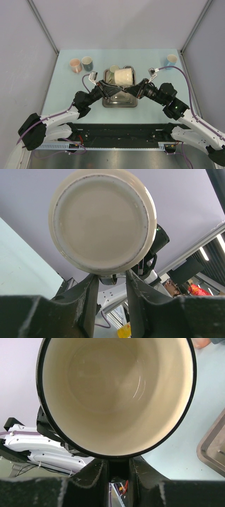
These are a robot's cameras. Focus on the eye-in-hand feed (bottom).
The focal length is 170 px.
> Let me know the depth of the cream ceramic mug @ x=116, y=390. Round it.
Around 0.14 metres.
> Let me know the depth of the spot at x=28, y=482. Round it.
Around 0.03 metres.
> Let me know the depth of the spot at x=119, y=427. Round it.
Around 0.13 metres.
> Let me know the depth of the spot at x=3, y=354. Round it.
Around 0.60 metres.
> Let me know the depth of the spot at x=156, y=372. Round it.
Around 0.13 metres.
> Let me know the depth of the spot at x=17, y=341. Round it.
Around 0.61 metres.
